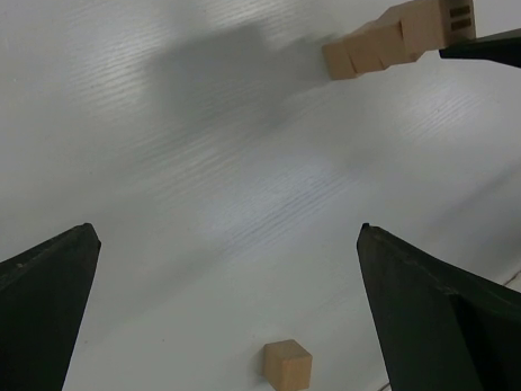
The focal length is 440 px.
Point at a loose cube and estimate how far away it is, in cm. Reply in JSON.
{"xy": [287, 366], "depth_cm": 35.3}
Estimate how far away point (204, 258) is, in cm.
33.8
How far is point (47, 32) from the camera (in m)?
0.271
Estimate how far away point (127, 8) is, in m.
0.289
